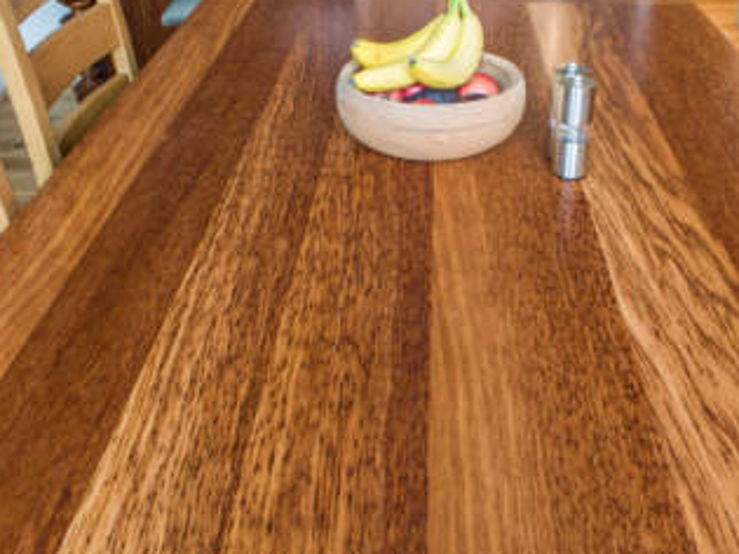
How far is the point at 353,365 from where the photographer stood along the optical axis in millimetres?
800

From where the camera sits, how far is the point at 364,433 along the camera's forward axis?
727mm

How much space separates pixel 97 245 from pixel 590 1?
121 centimetres

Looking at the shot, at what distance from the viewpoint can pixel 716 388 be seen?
756 millimetres

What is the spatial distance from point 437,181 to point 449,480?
1.63ft

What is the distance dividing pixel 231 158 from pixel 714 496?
735 millimetres

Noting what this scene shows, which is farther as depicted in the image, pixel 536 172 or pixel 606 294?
pixel 536 172

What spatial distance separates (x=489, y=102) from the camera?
3.60ft

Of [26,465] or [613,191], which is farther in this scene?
[613,191]

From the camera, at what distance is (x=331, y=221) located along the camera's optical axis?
3.34 feet

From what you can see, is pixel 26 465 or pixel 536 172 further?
pixel 536 172

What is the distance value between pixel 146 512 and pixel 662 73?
3.57 ft

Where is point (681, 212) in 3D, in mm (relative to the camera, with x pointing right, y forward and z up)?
(357, 1015, 74)

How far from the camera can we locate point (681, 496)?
66 centimetres

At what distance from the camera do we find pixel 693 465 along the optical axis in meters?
0.68

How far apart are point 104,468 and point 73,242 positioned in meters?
0.36

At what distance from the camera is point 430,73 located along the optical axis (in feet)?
3.70

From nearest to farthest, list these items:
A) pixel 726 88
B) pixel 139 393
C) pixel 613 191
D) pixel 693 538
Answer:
pixel 693 538 < pixel 139 393 < pixel 613 191 < pixel 726 88

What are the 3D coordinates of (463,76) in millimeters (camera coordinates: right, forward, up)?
(121, 1146, 257)

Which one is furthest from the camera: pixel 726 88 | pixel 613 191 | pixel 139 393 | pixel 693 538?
pixel 726 88

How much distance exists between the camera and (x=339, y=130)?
1236 millimetres

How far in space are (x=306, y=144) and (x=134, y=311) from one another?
402 mm

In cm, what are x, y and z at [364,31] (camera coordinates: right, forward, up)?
(-1, 163, 44)
